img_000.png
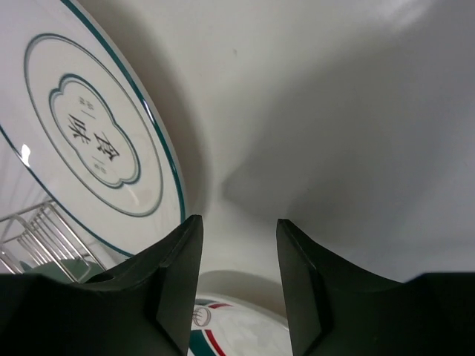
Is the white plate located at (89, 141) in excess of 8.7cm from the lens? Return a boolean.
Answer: true
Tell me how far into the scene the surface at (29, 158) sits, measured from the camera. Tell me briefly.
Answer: About 26.7cm from the camera.
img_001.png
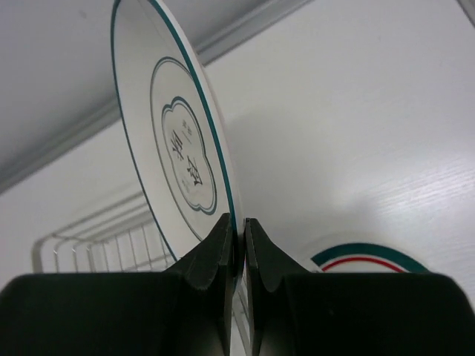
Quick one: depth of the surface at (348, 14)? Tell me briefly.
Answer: Its depth is about 41.3cm.
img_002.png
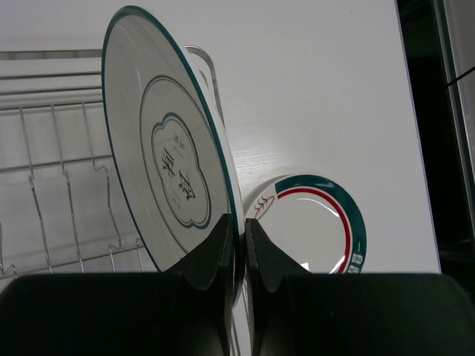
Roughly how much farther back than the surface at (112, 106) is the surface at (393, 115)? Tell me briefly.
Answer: It's 25.8cm farther away.
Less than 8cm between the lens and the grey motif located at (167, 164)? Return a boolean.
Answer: false
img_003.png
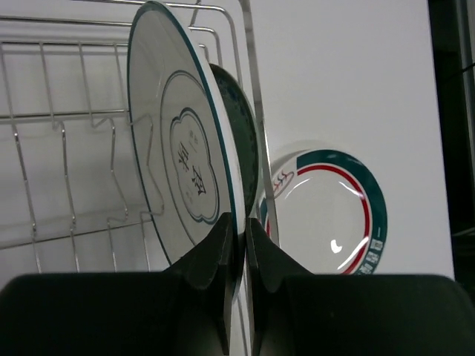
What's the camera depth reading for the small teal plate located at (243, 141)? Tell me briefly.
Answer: The depth is 17.8cm.
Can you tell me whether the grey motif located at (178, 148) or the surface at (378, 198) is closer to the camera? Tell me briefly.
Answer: It looks like the grey motif located at (178, 148) is nearer.
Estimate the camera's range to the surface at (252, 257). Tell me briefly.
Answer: Looks like 9.1cm.
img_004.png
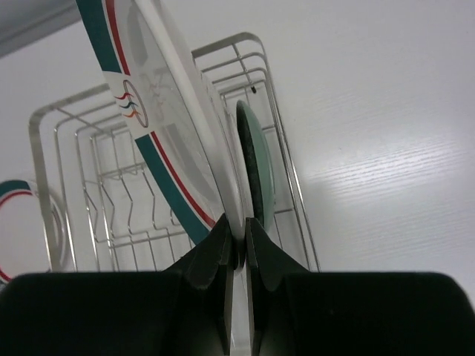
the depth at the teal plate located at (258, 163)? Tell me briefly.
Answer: Looks like 24.7cm.
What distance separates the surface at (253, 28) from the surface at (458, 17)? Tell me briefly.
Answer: roughly 25.1cm
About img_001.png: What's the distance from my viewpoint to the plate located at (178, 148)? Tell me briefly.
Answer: The camera is 21.1cm from the plate located at (178, 148).
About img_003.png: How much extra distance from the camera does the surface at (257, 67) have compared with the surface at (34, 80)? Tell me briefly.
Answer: 8.0cm more distance.
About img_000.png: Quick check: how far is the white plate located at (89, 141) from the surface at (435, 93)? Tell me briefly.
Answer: Close to 21.5cm.
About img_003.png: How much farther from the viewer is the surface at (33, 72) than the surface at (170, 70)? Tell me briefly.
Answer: About 11.0cm further away.
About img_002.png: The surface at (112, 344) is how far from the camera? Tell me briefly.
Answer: It's about 2.9cm away.
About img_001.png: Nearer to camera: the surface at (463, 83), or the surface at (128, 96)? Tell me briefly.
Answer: The nearer one is the surface at (128, 96).
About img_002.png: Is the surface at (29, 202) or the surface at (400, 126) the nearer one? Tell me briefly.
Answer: The surface at (29, 202) is nearer.
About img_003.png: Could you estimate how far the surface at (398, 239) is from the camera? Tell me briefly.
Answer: It's 43.5cm away.
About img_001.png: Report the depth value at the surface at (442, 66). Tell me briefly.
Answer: The surface at (442, 66) sits about 36.0cm away.
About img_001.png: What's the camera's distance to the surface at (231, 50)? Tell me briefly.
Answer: That's 48.3cm.
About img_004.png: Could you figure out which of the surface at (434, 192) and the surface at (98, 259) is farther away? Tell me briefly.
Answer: That would be the surface at (98, 259).
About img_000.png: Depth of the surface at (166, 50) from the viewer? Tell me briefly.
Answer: Its depth is about 13.3cm.
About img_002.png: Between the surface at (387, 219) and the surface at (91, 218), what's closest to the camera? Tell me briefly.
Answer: The surface at (91, 218) is nearer the lens.
